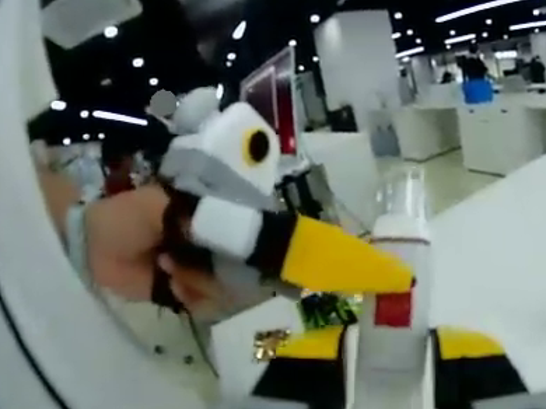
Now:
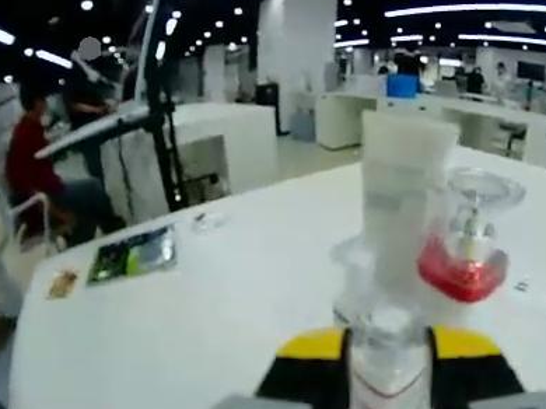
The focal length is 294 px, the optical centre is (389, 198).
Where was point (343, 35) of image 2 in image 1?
[399, 47]
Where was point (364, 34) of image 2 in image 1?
[418, 42]
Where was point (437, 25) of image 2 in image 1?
[488, 22]
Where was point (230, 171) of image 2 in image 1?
[335, 198]
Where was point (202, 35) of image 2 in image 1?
hidden
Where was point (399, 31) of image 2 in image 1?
[452, 33]
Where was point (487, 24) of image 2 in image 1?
[535, 11]
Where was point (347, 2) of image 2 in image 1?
[398, 15]
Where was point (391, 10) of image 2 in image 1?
[441, 15]
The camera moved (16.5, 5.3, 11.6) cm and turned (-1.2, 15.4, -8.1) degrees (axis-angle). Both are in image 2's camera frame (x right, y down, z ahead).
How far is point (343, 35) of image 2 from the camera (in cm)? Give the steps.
In image 1: (399, 47)
Lens distortion: too large to triangulate
Estimated depth ≈ 476.3 cm
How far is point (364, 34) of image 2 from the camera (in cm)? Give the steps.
In image 1: (418, 42)
Lens distortion: too large to triangulate
Estimated depth ≈ 490.4 cm
